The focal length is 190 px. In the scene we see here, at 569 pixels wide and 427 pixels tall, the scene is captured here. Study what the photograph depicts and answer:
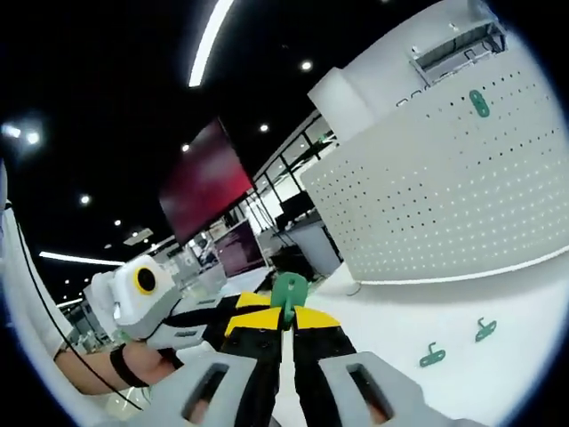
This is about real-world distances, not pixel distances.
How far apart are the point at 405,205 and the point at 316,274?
246.6 centimetres

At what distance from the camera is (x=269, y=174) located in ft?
17.972

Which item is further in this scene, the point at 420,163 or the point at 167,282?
the point at 420,163

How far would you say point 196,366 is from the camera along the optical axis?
4.5 cm

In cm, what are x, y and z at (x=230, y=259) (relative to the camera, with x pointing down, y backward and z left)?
(19.9, -91.1, 28.8)

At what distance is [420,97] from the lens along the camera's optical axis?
0.200 meters

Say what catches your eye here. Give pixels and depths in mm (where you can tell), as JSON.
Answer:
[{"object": "dark red screen", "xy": [209, 183], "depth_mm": 704}, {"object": "table", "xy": [516, 294]}, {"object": "white pegboard mounting plate", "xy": [444, 178], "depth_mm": 234}]

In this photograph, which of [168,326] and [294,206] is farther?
[294,206]

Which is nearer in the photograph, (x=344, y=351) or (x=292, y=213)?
(x=344, y=351)

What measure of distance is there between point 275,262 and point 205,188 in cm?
231.7

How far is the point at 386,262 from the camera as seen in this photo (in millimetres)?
418

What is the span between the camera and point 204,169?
2.279 feet

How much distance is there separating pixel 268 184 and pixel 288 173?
0.926 meters

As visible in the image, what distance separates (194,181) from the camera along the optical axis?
28.84 inches

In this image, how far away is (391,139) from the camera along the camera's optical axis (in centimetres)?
28.2

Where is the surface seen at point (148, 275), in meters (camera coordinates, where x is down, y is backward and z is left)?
(0.052, -0.136, 0.131)

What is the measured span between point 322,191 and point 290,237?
231.2 cm

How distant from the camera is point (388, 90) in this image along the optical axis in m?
1.854
